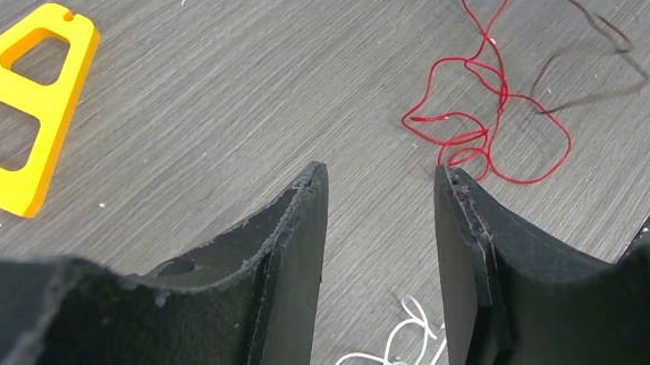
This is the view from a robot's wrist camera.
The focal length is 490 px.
Query: Is the strip of image to the left of the yellow triangle wider than the strip to its right?
Result: no
Query: If the yellow triangle were pushed to the left in the image, would it end up nearer the photo's centre?
Result: no
